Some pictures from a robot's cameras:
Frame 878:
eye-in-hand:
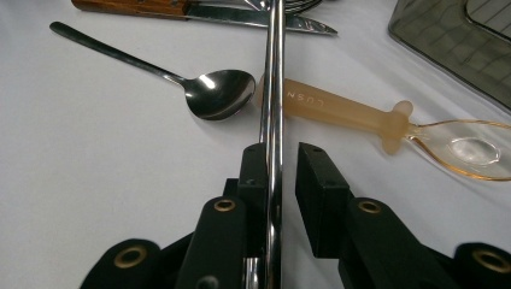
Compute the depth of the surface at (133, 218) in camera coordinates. It's roughly 132mm from the lens.
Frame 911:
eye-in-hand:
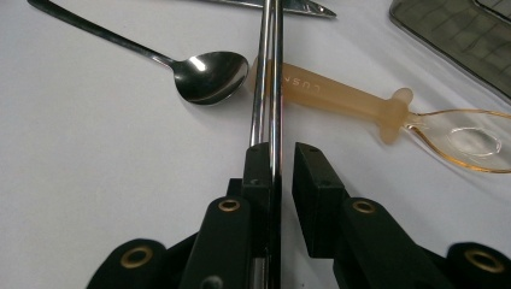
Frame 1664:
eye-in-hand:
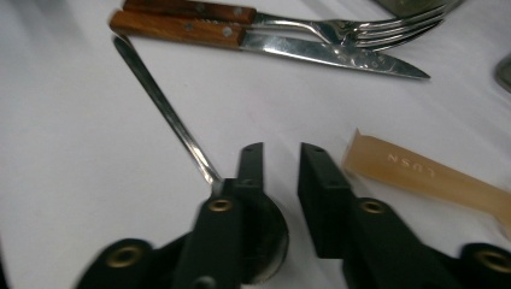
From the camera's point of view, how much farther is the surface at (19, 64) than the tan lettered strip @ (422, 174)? It's 80mm farther away.
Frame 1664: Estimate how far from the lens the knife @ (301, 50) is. That's 154mm.
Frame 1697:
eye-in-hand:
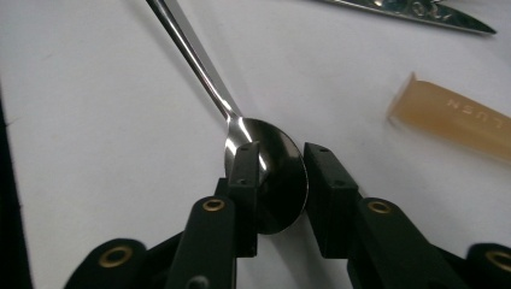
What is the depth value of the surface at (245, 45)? Around 143mm.
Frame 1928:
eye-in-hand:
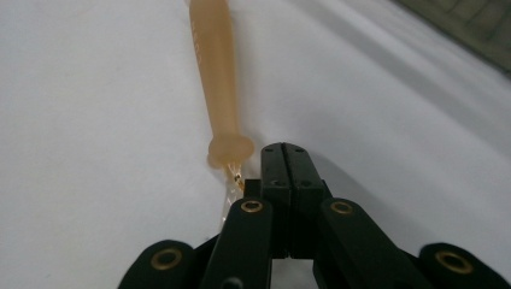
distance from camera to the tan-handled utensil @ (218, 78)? Depth: 119mm.
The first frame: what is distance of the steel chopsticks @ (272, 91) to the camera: Depth: 117mm.
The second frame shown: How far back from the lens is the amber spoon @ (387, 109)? 126mm.
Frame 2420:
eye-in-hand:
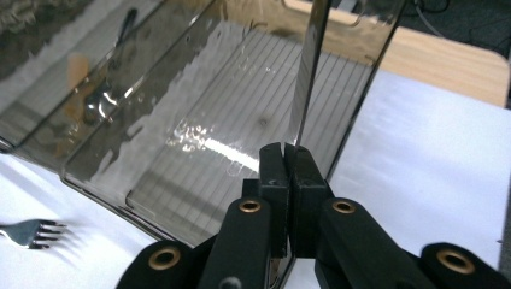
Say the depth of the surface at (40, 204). Roughly 237mm from the viewpoint.
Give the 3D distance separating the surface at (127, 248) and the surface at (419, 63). approx 352mm
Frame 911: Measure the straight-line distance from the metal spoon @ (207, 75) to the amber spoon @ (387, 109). About 89mm, straight-line.
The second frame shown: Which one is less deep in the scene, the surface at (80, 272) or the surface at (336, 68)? The surface at (80, 272), it seems.
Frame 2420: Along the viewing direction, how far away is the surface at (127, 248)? Roughly 215mm.
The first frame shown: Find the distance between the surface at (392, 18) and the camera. Somewhere near 159mm.
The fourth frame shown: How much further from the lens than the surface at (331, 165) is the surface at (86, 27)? Just about 87mm.
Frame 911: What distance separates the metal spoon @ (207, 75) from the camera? Around 131mm.
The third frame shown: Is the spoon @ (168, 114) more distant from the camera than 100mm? yep
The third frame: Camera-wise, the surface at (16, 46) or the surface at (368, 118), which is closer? The surface at (368, 118), I think.
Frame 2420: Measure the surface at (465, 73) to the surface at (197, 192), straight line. About 314mm apart.
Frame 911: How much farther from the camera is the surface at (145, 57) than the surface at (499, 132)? The surface at (145, 57) is farther by 37mm.
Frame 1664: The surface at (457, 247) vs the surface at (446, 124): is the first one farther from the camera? nope
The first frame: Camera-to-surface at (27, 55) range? Close to 196mm.
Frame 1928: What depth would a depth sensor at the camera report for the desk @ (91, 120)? Maybe 120mm.
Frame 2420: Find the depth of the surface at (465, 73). I'd say 287mm.
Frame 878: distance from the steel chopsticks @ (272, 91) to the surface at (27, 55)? Looks like 201mm.
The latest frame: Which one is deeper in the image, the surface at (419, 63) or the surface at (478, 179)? The surface at (419, 63) is the more distant one.
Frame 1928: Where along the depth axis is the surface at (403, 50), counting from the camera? It's 119mm away.
